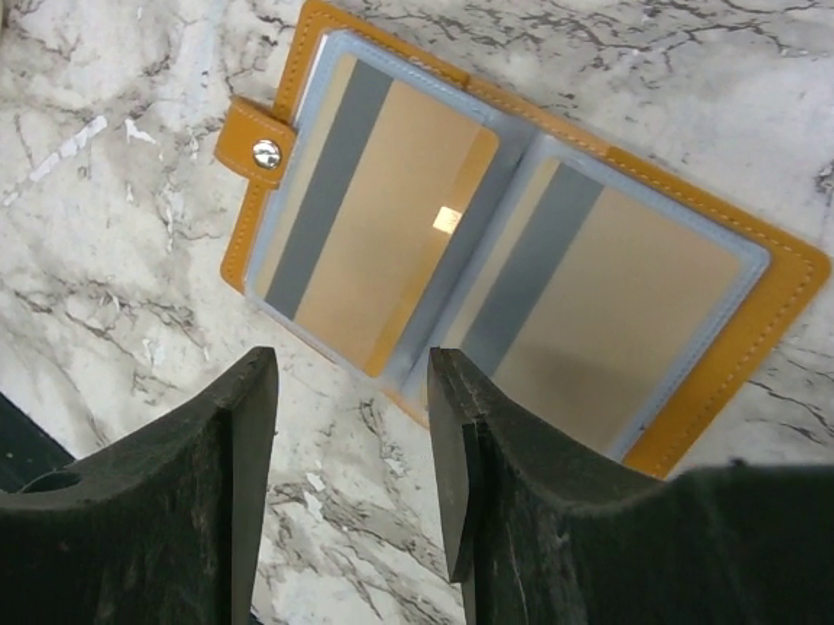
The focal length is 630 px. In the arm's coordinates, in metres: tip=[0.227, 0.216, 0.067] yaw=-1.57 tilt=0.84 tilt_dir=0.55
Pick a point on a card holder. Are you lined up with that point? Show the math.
Card holder: at (778, 310)
Spot straight below the gripper: (432, 320)
Gap right in the picture: about 0.088 m
Gap up in the picture: about 0.011 m
Picture right, in the arm's axes = (cos(yaw), sin(yaw)) = (cos(-1.57), sin(-1.57)) = (0.001, -1.000)
Picture up, in the arm's axes = (-sin(yaw), cos(yaw)) = (1.000, 0.001)
Move = gap right * picture right + gap up * picture up = 0.088 * (0.001, -1.000) + 0.011 * (1.000, 0.001) = (0.011, -0.088) m
Goal = tip + move = (0.227, 0.216) + (0.011, -0.088) = (0.238, 0.128) m
Length of the move = sqrt(0.011^2 + (-0.088)^2) = 0.089 m
Lined up (within 0.02 m)? 0.089 >= 0.02, so no
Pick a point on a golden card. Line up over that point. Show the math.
Golden card: at (390, 242)
Spot straight below the gripper: (432, 320)
Gap right in the picture: about -0.012 m
Gap up in the picture: about 0.023 m
Picture right, in the arm's axes = (cos(yaw), sin(yaw)) = (cos(-1.57), sin(-1.57)) = (0.001, -1.000)
Picture up, in the arm's axes = (-sin(yaw), cos(yaw)) = (1.000, 0.001)
Move = gap right * picture right + gap up * picture up = -0.012 * (0.001, -1.000) + 0.023 * (1.000, 0.001) = (0.023, 0.012) m
Goal = tip + move = (0.227, 0.216) + (0.023, 0.012) = (0.250, 0.228) m
Length of the move = sqrt(0.023^2 + 0.012^2) = 0.026 m
Lined up before the move (within 0.02 m)? 0.026 >= 0.02, so no
